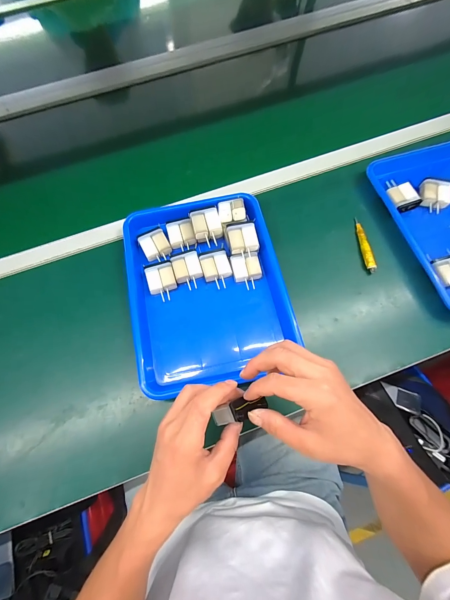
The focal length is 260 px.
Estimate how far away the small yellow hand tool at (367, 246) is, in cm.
48.3
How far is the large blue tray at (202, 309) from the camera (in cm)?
44.4
